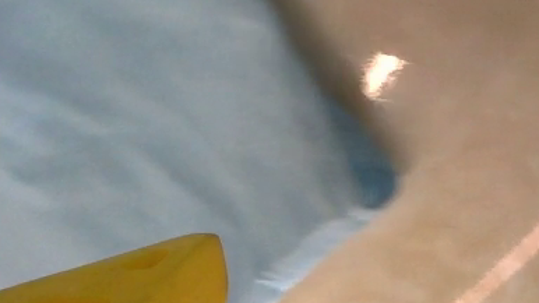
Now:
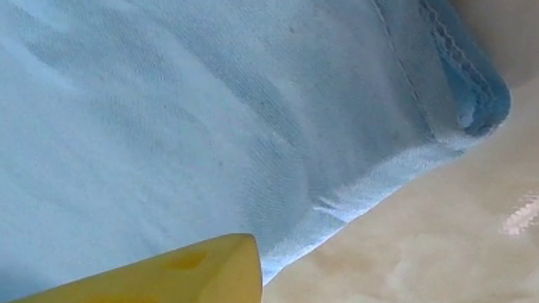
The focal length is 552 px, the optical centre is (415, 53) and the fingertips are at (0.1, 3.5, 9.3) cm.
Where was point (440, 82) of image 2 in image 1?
[350, 173]
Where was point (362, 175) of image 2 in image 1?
[294, 248]
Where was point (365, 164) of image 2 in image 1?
[295, 238]
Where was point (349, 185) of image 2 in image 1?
[284, 257]
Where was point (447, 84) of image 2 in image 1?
[355, 174]
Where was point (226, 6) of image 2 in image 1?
[186, 127]
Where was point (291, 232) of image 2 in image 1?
out of view
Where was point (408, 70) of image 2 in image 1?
[326, 166]
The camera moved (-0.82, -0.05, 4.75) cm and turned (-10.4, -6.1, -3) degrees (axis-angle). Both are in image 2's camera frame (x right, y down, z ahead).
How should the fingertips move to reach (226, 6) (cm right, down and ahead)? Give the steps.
In image 1: (186, 127)
Lens distortion: small, but there's too little parallax to triangulate reliably
Estimated depth ≈ 12.7 cm
Right of the camera = (x - centre x) · depth / focal length = (226 - 415) · 12.7 / 552 = -4.3 cm
Down from the camera = (y - centre y) · depth / focal length = (6 - 53) · 12.7 / 552 = -1.1 cm
Offset = (right, down, depth) - fingertips = (-4.3, -1.1, 12.7) - (0.1, 3.5, 9.3) = (-4.4, -4.6, 3.4) cm
Between the fingers? no
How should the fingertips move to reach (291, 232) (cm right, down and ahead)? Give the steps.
In image 1: out of view, so can't triangulate
Estimated depth ≈ 14.8 cm
Right of the camera = (x - centre x) · depth / focal length = (291 - 415) · 14.8 / 552 = -3.3 cm
Down from the camera = (y - centre y) · depth / focal length = (232 - 53) · 14.8 / 552 = 4.8 cm
Offset = (right, down, depth) - fingertips = (-3.3, 4.8, 14.8) - (0.1, 3.5, 9.3) = (-3.4, 1.3, 5.5) cm
Between the fingers? no
